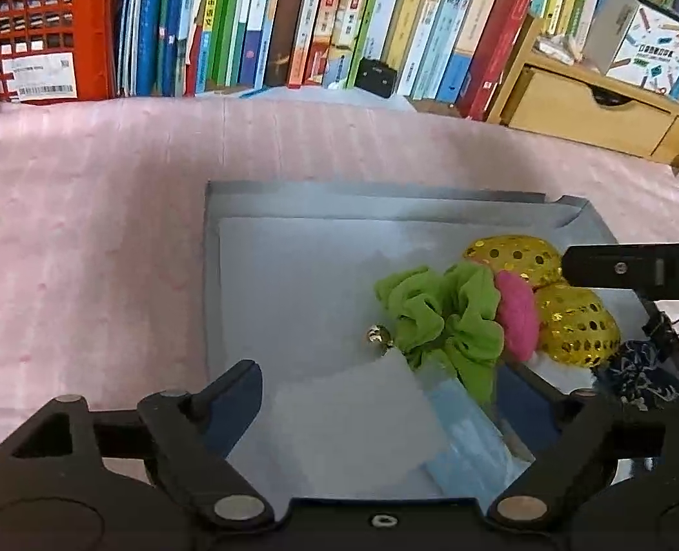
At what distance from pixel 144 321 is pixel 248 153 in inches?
6.45

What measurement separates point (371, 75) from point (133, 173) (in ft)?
0.854

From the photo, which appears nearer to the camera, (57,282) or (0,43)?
(57,282)

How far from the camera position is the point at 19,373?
0.681 feet

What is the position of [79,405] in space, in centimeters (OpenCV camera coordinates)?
(-5.7, 2.8, 9.1)

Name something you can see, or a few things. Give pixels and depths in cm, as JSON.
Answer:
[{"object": "red crate", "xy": [45, 33], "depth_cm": 29.3}, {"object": "light blue face mask", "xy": [471, 446], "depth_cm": 20.1}, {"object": "shallow grey tray", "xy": [232, 246], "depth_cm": 28.6}, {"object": "white sheet", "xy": [361, 420], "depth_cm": 17.6}, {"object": "pink cloth-covered worktop", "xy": [64, 259], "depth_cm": 25.7}, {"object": "green scrunchie", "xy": [445, 317], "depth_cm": 24.4}]

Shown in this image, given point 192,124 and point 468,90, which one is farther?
point 468,90

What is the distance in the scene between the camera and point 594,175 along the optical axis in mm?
450

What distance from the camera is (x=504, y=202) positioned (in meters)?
0.339

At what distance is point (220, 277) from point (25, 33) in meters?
0.265

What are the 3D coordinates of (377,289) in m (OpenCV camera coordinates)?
(0.021, 0.007, 0.262)

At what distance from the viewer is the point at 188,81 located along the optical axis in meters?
0.390

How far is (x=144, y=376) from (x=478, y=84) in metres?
0.403

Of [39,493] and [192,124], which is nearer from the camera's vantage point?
[39,493]

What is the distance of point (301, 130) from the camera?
0.388 metres

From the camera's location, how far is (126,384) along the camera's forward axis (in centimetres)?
22.1

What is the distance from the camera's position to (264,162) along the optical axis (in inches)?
13.79

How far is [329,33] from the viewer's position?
411 mm
